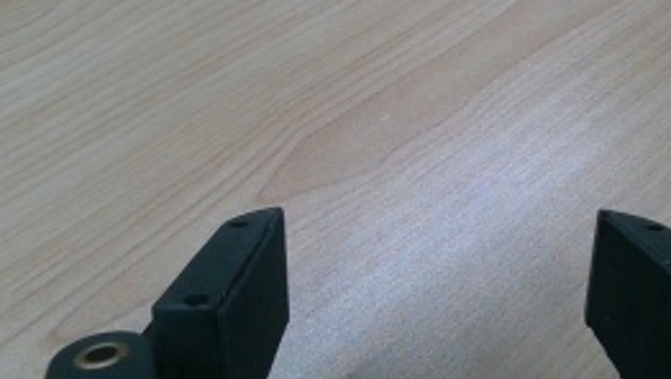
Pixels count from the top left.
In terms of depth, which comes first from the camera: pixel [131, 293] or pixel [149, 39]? pixel [131, 293]
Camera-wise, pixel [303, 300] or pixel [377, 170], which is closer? pixel [303, 300]
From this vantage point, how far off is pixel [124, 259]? approx. 14.5 centimetres
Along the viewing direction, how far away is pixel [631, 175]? approx. 13.9 centimetres
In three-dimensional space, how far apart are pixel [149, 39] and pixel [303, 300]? approx. 11.8 centimetres
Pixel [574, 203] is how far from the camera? approx. 13.7 centimetres
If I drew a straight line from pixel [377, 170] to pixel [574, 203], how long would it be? approx. 5.2 centimetres
